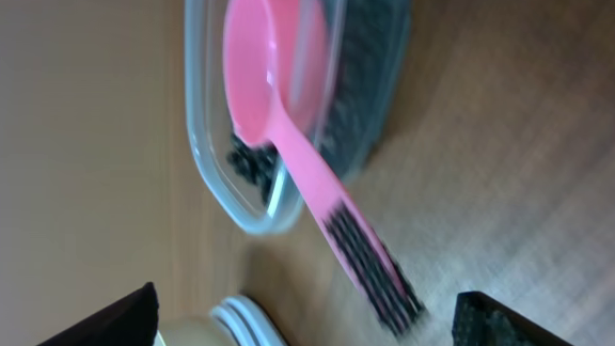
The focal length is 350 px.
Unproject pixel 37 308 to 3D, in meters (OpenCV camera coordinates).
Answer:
(-0.435, 0.218, 0.554)

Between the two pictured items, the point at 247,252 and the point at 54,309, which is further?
the point at 54,309

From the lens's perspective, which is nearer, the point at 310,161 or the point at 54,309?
the point at 310,161

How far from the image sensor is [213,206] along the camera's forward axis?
0.437 m

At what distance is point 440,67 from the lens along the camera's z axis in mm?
162

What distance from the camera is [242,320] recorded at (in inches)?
13.56

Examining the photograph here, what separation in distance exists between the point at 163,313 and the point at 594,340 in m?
0.761

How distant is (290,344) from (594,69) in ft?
1.029

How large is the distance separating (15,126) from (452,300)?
1.671 feet

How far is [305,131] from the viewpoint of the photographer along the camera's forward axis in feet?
0.451

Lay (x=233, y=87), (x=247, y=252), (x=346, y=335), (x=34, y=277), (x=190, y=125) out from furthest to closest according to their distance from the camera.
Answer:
(x=34, y=277)
(x=247, y=252)
(x=346, y=335)
(x=190, y=125)
(x=233, y=87)

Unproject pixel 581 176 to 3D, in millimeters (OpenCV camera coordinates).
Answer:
(100, 1, 124)

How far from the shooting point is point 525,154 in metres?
0.138

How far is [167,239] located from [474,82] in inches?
24.03

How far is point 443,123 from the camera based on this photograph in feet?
0.540

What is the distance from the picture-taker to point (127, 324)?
7.9cm

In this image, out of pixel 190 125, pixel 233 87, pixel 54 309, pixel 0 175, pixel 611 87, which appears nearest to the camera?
pixel 611 87

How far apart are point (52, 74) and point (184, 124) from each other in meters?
0.158

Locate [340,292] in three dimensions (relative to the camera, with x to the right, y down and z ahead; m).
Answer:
(0.024, 0.088, 0.253)

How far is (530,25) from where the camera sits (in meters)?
0.129

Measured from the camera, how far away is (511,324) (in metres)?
0.072

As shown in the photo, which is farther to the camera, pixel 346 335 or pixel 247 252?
pixel 247 252

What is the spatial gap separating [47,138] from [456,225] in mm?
500
